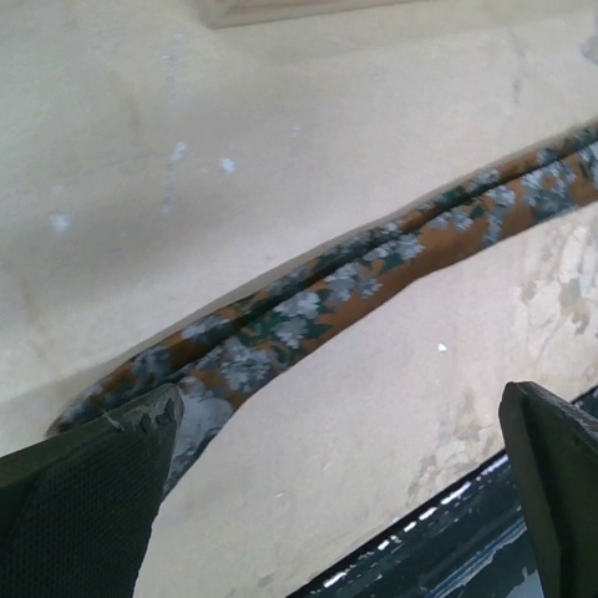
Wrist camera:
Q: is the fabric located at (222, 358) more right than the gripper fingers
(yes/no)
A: No.
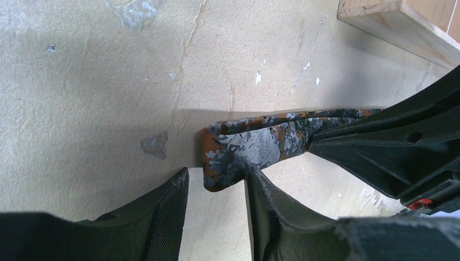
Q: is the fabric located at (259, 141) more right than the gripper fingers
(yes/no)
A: Yes.
